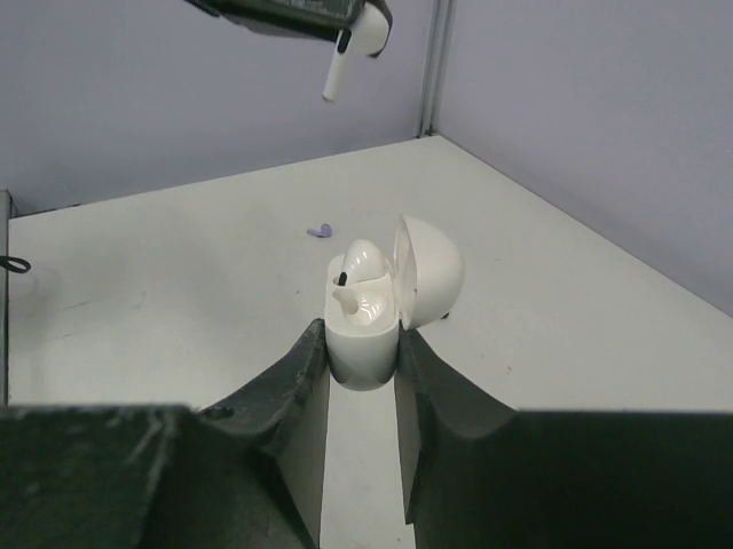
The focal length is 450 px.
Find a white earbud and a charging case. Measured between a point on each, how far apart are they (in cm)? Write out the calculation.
White earbud: pixel (368, 37), depth ≈ 14.5 cm
Charging case: pixel (418, 291), depth ≈ 11.1 cm
Offset across the image ≈ 8.3 cm
Depth offset = 14.5 − 11.1 = 3.4 cm
Straight-line distance = √(offset across the image² + depth offset²) = √(8.3² + 3.4²) = 9.0 cm
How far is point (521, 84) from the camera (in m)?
0.698
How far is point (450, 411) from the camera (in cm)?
7.7
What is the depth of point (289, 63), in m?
0.717
